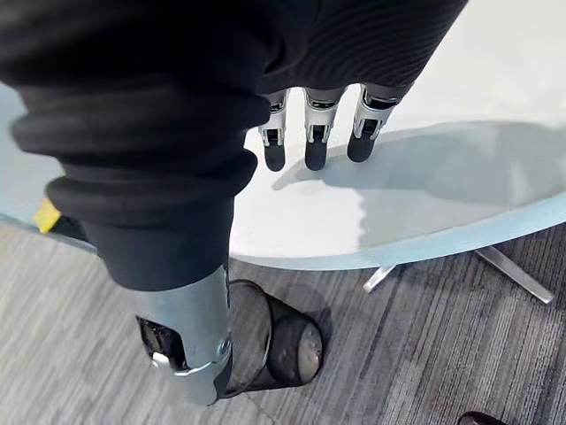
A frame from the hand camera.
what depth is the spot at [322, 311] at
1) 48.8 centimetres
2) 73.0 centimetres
2
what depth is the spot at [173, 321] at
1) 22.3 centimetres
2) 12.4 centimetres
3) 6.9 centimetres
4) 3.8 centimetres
3
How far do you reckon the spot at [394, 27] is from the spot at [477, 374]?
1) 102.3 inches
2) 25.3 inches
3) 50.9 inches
2
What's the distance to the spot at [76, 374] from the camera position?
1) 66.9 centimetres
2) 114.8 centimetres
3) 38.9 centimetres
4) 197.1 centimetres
2
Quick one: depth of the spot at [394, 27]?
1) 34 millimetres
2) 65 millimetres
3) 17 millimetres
2
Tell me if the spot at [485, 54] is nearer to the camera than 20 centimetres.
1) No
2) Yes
2
